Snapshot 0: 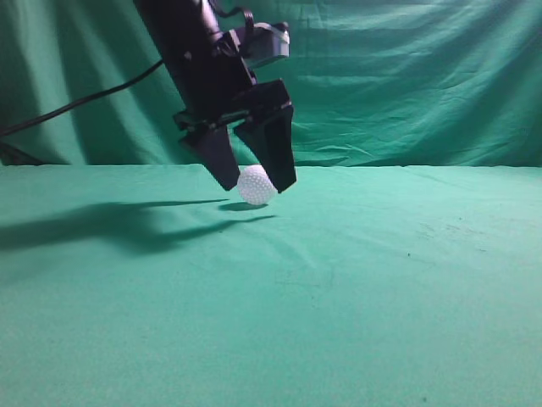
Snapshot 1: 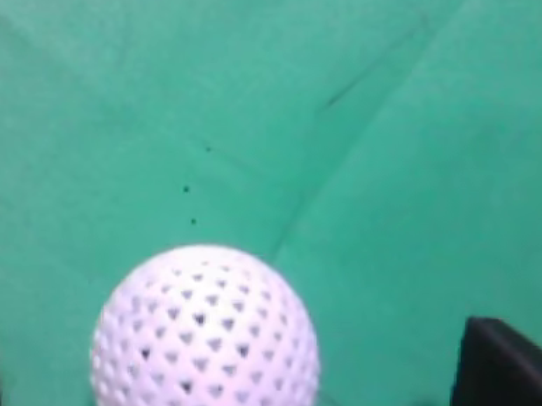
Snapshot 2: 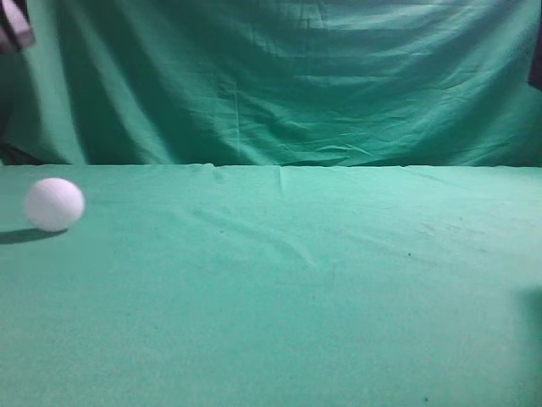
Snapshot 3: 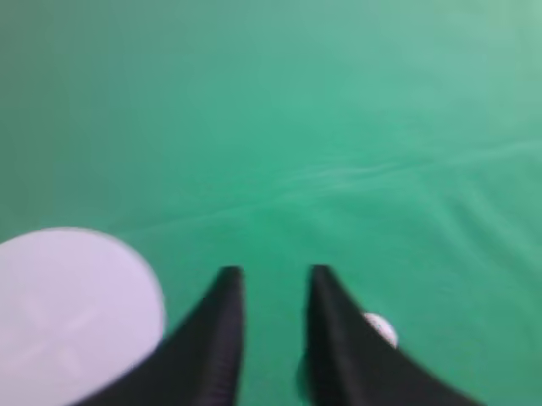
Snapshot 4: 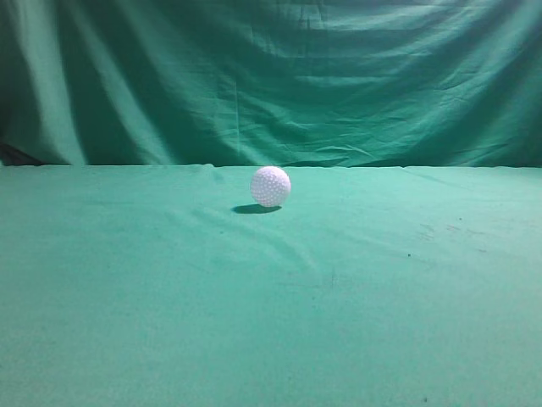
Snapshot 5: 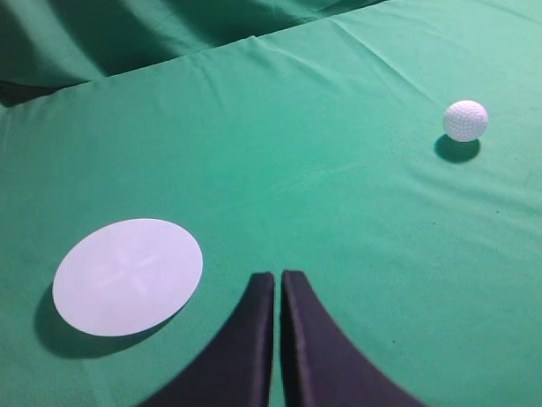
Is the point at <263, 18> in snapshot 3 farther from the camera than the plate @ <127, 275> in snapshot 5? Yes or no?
no

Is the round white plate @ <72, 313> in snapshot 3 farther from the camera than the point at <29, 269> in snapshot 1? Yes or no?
yes

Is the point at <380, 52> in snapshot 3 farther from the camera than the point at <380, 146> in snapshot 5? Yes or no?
no

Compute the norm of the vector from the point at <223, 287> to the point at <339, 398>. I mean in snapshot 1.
5.5 cm

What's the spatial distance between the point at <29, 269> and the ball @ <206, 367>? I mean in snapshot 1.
5.5 cm

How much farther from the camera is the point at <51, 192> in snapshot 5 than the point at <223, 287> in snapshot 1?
35.5 cm

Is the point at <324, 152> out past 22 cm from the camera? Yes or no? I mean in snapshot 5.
yes

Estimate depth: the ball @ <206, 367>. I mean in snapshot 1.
10.7 cm

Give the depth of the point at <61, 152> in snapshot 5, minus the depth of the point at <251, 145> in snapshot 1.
37.0 cm

